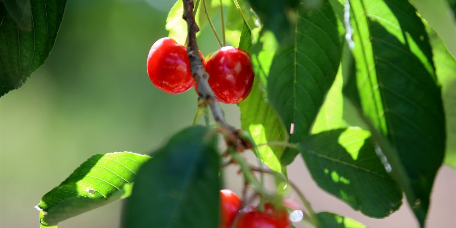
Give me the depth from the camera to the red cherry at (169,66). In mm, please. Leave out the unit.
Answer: 248
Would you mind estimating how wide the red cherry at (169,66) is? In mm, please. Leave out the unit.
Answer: 22
